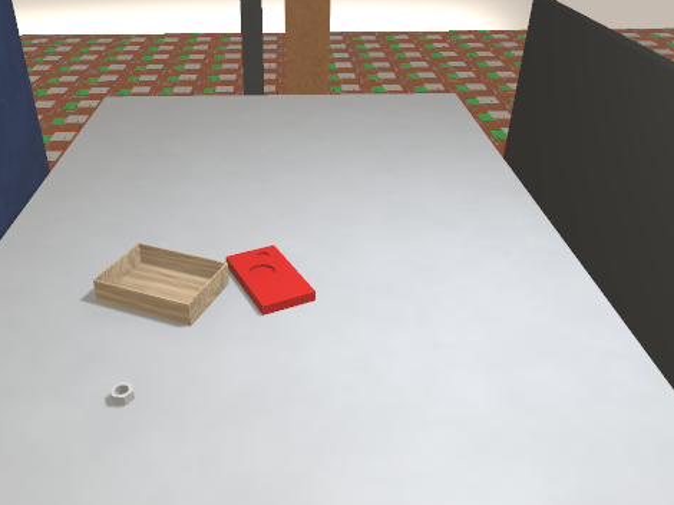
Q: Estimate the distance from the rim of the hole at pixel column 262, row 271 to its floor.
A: about 0.4 centimetres
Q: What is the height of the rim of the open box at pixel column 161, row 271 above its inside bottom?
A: about 2.7 centimetres
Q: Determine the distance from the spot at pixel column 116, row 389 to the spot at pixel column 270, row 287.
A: about 21.0 centimetres
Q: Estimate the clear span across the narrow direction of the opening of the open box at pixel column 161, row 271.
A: about 8.5 centimetres
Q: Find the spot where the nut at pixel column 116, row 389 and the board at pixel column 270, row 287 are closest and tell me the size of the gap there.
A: about 16.6 centimetres
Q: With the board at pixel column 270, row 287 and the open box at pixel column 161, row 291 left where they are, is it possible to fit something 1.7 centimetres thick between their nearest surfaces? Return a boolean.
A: false
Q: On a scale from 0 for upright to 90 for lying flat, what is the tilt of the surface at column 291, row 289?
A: about 89 degrees
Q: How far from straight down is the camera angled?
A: about 59 degrees
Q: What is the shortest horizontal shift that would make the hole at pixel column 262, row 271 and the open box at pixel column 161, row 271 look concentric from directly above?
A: about 11.4 centimetres
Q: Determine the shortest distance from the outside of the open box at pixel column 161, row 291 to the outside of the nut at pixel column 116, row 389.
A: about 10.7 centimetres
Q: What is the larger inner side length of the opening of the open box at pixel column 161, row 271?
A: about 11.8 centimetres
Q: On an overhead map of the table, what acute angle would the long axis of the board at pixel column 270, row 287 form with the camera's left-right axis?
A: about 61 degrees
